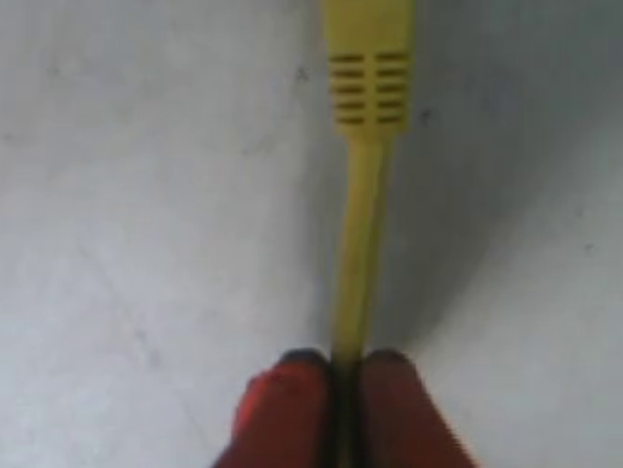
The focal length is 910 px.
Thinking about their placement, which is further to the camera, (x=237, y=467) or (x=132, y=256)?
(x=132, y=256)

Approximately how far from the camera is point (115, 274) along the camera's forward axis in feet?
0.43

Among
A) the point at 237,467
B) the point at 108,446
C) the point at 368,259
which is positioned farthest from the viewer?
the point at 108,446

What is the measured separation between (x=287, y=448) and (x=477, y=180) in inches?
2.17

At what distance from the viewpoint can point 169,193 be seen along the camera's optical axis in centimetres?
12.8

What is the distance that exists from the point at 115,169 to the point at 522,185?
58 mm

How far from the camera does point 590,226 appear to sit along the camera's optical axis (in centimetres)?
13.3

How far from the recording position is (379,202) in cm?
11.7

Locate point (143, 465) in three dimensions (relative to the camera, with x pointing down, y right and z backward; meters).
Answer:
(0.035, -0.025, -0.142)

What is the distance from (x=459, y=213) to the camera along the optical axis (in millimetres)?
131

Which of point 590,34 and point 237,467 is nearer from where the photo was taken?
point 237,467

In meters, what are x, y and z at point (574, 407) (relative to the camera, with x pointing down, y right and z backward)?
(0.027, 0.041, -0.144)

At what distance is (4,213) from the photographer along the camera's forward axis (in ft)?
0.42

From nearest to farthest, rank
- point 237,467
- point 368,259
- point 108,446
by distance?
1. point 237,467
2. point 368,259
3. point 108,446

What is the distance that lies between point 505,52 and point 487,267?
0.03m

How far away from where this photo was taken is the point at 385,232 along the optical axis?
13.1 cm

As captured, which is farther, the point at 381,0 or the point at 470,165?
the point at 470,165

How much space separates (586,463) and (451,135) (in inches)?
2.34

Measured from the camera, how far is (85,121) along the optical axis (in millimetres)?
123

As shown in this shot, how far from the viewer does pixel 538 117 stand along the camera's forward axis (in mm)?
127

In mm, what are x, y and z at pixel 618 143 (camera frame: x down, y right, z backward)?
(-13, 44, -129)

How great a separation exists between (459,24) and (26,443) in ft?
0.29
